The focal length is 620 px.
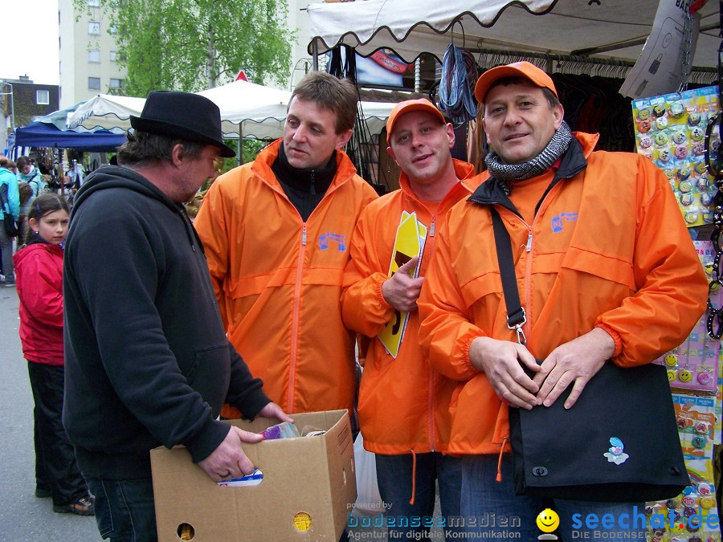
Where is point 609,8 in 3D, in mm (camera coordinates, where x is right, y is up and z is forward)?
(1478, 1566, 3676)

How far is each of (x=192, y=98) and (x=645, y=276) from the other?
152 centimetres

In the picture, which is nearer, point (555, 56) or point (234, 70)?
point (555, 56)

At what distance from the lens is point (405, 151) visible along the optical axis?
99.3 inches

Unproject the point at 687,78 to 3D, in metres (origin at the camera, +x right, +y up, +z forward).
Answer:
(1.37, 0.81, 2.58)

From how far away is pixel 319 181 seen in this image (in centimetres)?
268

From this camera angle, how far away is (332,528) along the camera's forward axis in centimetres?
177

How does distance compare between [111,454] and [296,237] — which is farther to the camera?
[296,237]

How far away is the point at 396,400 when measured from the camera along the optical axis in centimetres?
234

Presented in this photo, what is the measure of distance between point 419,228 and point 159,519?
1.39 metres

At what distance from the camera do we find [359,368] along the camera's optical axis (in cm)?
337

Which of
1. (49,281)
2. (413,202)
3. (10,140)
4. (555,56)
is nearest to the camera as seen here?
(413,202)

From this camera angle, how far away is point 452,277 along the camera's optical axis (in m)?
2.12

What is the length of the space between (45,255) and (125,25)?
24397mm

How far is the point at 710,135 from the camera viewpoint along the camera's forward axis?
226 cm

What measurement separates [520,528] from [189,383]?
3.75ft

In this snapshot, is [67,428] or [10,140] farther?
[10,140]

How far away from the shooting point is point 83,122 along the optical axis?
8578mm

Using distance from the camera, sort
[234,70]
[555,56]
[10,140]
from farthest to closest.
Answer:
[234,70], [10,140], [555,56]

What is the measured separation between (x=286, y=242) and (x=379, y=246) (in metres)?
0.39

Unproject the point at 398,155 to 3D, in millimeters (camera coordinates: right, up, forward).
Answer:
(155, 479, 2551)

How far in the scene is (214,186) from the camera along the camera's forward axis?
8.74 ft

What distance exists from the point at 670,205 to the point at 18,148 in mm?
17668
